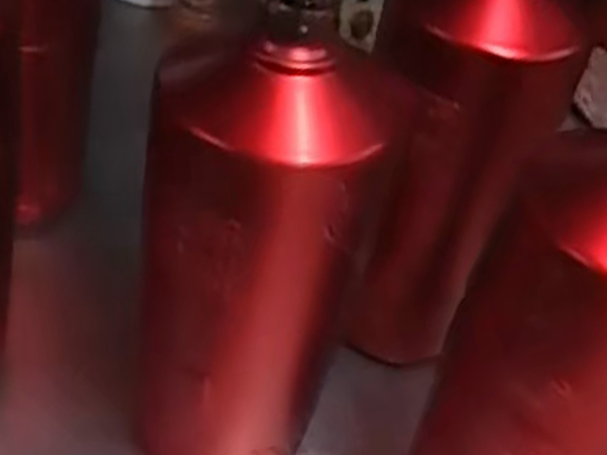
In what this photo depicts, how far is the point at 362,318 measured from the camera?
468mm

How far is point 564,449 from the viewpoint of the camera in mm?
322

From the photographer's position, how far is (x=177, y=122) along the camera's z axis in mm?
307

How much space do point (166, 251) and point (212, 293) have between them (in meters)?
0.02

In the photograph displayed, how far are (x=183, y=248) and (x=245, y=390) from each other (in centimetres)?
7.6

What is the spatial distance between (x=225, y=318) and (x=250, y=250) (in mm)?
38

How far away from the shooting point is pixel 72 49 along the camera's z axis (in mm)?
474

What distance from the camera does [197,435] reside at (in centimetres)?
38.8

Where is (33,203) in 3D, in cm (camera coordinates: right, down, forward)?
(-13.9, -1.2, 50.7)

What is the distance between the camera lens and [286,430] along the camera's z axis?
405 millimetres

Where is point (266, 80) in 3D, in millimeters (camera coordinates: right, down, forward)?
(-12, -45, 304)

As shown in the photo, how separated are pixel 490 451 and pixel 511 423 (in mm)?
20

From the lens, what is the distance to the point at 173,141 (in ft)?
1.00

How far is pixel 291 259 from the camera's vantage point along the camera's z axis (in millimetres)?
323

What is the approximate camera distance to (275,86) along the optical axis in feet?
1.00

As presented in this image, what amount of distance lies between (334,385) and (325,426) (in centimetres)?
2.2

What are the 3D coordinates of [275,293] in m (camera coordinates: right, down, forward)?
(-0.010, 0.022, 0.335)
